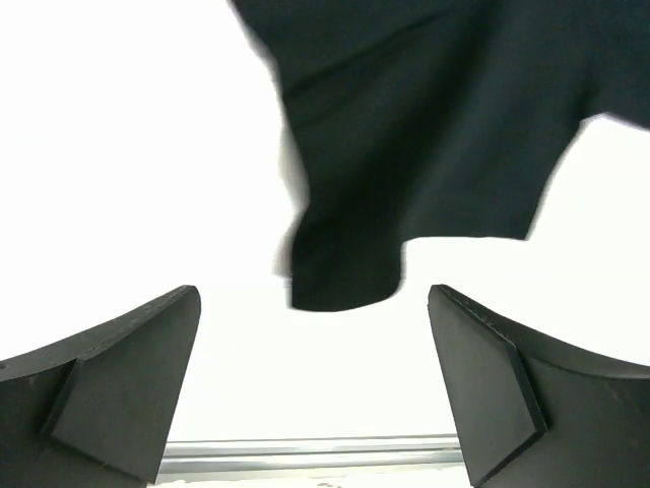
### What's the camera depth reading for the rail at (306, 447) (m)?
0.253

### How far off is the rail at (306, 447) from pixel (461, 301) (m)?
0.182

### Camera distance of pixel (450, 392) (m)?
0.124

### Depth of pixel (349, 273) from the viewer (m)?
0.208

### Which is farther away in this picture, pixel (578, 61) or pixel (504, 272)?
pixel (504, 272)

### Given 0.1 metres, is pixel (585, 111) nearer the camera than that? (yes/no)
No.

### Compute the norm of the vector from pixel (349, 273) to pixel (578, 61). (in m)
0.152

